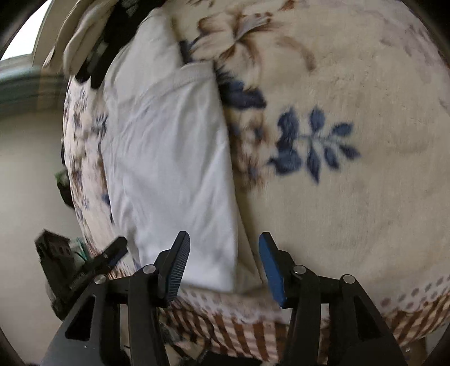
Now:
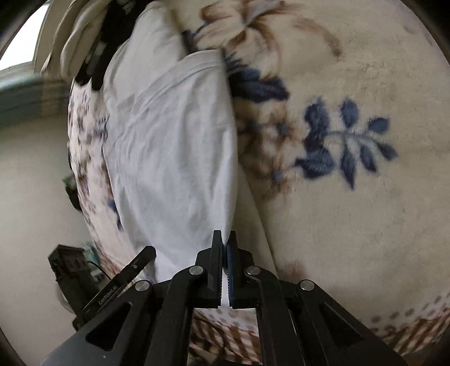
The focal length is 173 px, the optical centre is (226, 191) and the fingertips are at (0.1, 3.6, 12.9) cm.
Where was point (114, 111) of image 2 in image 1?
[114, 109]
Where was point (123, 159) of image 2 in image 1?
[121, 152]
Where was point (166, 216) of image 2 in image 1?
[158, 206]
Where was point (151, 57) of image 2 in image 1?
[152, 63]
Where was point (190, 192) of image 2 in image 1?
[182, 182]
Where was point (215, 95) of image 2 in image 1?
[209, 99]
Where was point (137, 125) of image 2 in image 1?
[136, 122]
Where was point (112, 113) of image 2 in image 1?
[112, 111]
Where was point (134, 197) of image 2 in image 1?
[130, 187]
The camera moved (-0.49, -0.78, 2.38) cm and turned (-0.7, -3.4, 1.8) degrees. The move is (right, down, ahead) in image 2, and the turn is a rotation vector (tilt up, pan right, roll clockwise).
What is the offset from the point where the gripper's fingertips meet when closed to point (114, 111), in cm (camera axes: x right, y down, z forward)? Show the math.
In image 1: (114, 109)
Lens distortion: too large to triangulate
Estimated depth ≈ 19.5 cm
Right of the camera ≈ -16.5 cm
Down from the camera ≈ -11.8 cm
Offset = (right, down, depth) - fingertips = (-16.5, -11.8, 19.5) - (0.1, 3.6, 12.9) = (-16.6, -15.4, 6.6) cm
Would the fingertips close on that exact spot? no
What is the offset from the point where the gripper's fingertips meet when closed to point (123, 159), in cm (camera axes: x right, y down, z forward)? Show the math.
In image 1: (121, 152)
Lens distortion: too large to triangulate
Estimated depth ≈ 19.2 cm
Right of the camera ≈ -13.2 cm
Down from the camera ≈ -4.1 cm
Offset = (right, down, depth) - fingertips = (-13.2, -4.1, 19.2) - (0.1, 3.6, 12.9) = (-13.3, -7.7, 6.3) cm
Would the fingertips close on that exact spot? no
